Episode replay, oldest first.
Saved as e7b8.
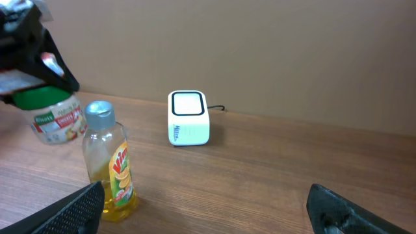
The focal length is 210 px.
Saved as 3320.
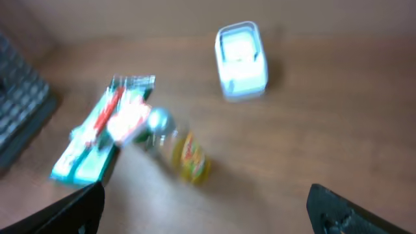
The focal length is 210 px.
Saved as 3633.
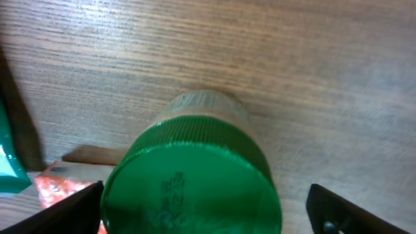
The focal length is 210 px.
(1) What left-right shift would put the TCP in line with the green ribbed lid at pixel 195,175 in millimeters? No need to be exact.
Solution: Left by 3 mm.
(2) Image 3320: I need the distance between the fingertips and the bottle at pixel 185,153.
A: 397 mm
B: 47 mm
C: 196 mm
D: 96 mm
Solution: C
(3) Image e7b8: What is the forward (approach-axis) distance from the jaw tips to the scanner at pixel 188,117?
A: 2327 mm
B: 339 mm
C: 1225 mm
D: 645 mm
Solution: B
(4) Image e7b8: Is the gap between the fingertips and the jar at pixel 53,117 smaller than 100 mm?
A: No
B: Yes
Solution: A
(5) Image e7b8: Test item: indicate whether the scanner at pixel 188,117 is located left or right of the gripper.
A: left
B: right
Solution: A
